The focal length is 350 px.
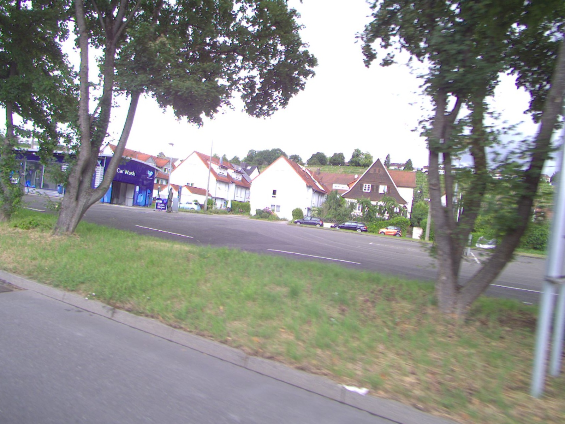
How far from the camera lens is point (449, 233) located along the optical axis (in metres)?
4.69

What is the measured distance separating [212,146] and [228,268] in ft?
101

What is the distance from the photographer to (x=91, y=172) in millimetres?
8383

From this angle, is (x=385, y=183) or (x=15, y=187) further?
(x=385, y=183)

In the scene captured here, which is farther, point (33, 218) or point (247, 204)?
point (247, 204)

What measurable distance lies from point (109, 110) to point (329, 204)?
46.1 m

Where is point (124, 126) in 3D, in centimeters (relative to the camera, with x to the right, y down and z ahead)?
(-399, -207, 873)

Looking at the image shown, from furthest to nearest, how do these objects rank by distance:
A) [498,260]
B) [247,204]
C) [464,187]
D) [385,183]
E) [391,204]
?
[247,204], [385,183], [391,204], [464,187], [498,260]

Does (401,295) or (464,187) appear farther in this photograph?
(401,295)

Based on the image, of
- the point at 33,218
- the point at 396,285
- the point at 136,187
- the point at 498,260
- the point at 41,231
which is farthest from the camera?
the point at 136,187

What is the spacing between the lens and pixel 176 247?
25.6 feet

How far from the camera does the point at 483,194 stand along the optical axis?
4.79 m

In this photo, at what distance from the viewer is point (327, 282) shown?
572 centimetres

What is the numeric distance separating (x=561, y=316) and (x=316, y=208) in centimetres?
4744

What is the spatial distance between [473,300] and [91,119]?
8.33 m

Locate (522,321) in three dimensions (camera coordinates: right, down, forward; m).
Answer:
(3.41, 1.50, 5.01)

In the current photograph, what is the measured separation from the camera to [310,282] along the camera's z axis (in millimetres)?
5934

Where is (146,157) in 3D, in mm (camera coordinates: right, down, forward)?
(-27475, -10606, 69658)

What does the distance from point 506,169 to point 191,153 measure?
61.9 m

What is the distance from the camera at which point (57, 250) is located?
658 cm

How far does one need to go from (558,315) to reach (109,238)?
8.26 metres

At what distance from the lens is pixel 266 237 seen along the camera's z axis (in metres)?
14.9

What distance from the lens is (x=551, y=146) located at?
3810mm
